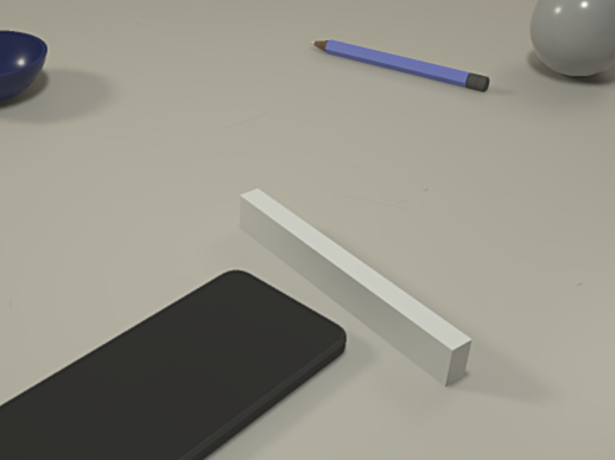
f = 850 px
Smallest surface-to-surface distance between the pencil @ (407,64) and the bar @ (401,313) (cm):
20.6 centimetres
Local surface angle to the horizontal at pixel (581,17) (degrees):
64 deg
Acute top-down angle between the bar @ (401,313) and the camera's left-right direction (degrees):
51 deg
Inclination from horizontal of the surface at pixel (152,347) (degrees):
0 deg
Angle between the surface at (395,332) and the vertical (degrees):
0 deg
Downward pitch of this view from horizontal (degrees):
33 deg
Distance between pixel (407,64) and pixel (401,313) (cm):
28.1 centimetres
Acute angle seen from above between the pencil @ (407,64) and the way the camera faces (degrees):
62 deg
